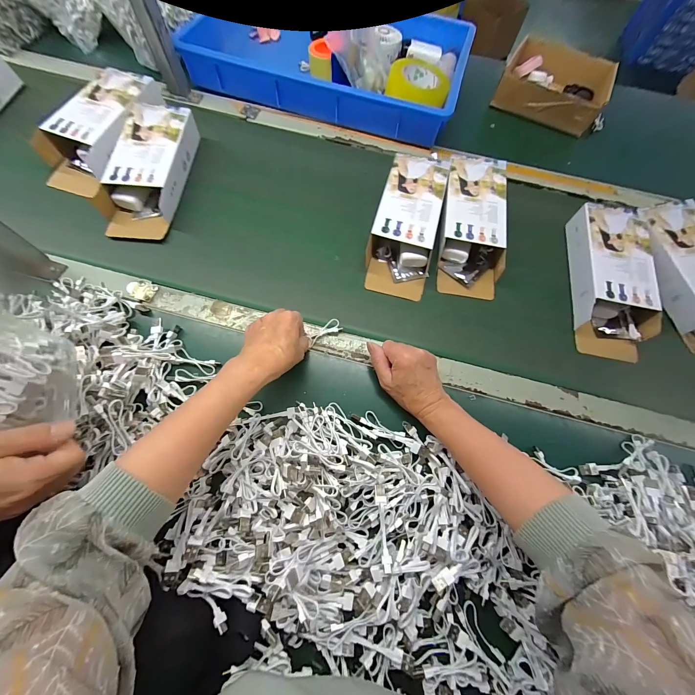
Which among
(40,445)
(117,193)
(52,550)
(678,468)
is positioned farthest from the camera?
(117,193)

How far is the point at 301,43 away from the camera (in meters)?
0.700

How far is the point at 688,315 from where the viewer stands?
1.502ft

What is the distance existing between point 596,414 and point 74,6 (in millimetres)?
1217

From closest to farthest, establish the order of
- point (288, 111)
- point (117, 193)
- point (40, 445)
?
point (40, 445) → point (117, 193) → point (288, 111)

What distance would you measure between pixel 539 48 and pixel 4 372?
109.9 centimetres

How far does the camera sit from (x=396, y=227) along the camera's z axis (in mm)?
466

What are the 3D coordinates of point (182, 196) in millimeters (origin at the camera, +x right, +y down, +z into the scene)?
(-290, -264, 519)

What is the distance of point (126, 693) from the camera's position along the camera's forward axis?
0.207 m

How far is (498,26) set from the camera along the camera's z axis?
5.285 feet

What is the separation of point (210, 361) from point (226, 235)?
0.819 ft

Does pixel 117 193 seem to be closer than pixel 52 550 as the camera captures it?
No

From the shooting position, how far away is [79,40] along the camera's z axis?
634 millimetres

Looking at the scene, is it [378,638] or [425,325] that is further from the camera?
[425,325]

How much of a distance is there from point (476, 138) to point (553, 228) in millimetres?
319

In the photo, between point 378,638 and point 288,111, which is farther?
point 288,111

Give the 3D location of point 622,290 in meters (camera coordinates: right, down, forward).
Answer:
(0.406, -0.085, 0.438)

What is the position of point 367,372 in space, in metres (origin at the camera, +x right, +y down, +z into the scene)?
(0.030, 0.037, 0.441)

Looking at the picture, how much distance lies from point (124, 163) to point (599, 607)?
770 mm

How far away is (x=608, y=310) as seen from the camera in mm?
463

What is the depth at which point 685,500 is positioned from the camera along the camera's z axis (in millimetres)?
336

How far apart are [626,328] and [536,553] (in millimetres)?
406

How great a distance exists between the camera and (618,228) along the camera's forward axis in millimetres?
482
